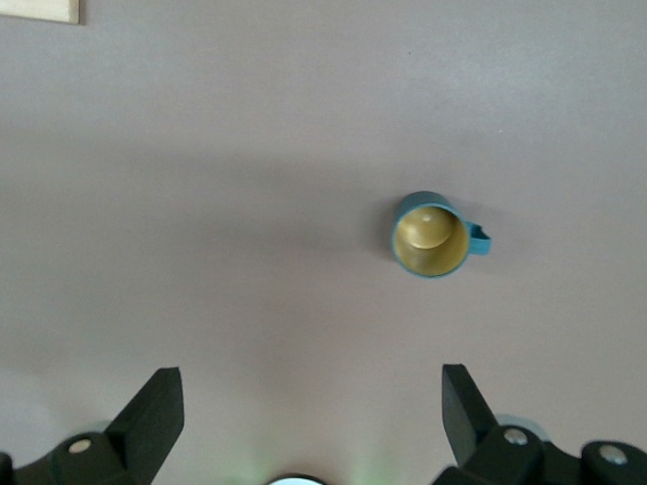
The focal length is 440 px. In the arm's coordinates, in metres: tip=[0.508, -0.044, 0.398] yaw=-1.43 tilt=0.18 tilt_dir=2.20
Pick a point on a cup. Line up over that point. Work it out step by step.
Cup: at (430, 236)
Going straight down, the gripper lands at: (380, 197)
Gap right in the picture ~ 0.063 m
Gap up in the picture ~ -0.047 m
Picture right, in the arm's axes = (cos(yaw), sin(yaw)) = (cos(-1.43), sin(-1.43)) = (0.140, -0.990)
Picture up, in the arm's axes = (-sin(yaw), cos(yaw)) = (0.990, 0.140)
Move = gap right * picture right + gap up * picture up = 0.063 * (0.140, -0.990) + (-0.047) * (0.990, 0.140) = (-0.038, -0.069) m
Goal = tip + move = (0.508, -0.044) + (-0.038, -0.069) = (0.470, -0.113) m
Length of the move = sqrt((-0.038)**2 + (-0.069)**2) = 0.079 m
Already lined up (within 0.02 m)? 0.079 >= 0.02, so no
